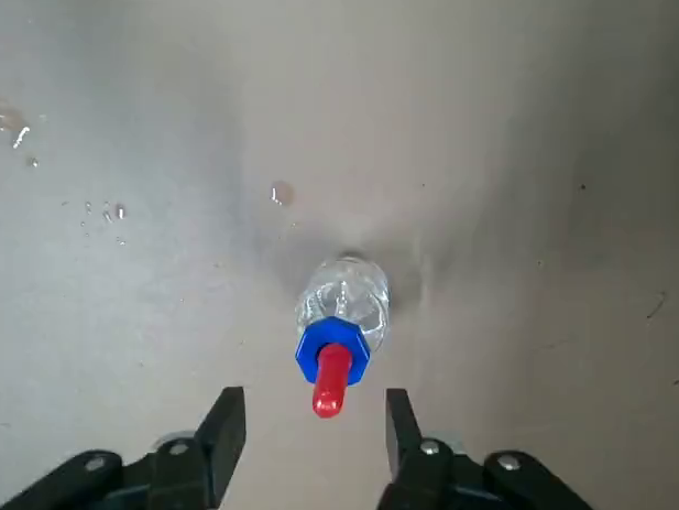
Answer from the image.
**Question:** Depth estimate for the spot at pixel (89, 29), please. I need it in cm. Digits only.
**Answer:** 29.0

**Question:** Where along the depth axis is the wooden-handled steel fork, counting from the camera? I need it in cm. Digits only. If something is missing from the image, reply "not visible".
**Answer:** not visible

